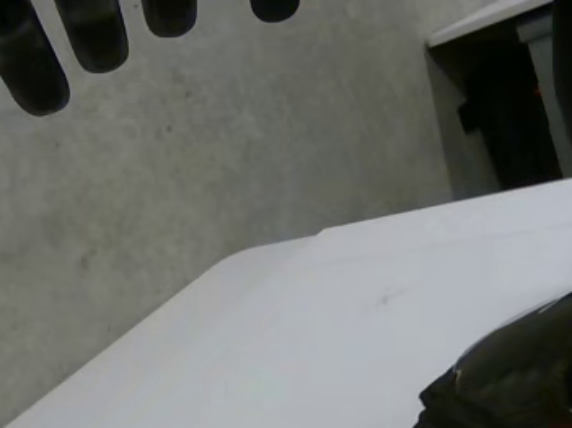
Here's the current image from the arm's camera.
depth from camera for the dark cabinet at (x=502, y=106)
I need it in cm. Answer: 191 cm
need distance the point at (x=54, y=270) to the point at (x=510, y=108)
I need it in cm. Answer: 154 cm
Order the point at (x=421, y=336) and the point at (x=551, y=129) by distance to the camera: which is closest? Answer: the point at (x=421, y=336)
